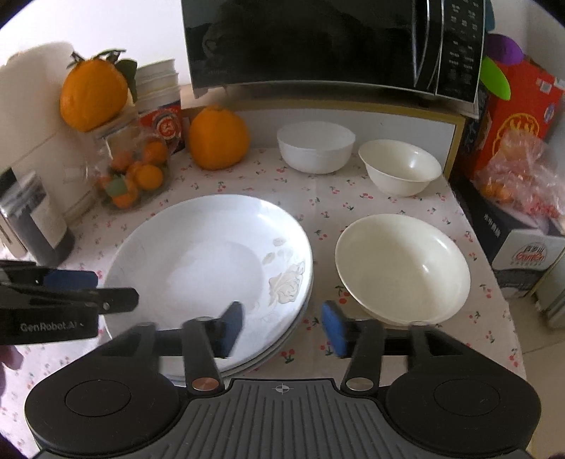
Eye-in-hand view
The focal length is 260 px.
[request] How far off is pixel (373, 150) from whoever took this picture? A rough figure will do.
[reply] about 339 millimeters
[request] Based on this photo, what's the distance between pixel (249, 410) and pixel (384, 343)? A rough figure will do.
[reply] about 49 millimeters
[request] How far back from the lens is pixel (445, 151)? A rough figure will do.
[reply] about 403 millimeters
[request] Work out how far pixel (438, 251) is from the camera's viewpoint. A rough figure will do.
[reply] about 205 millimeters
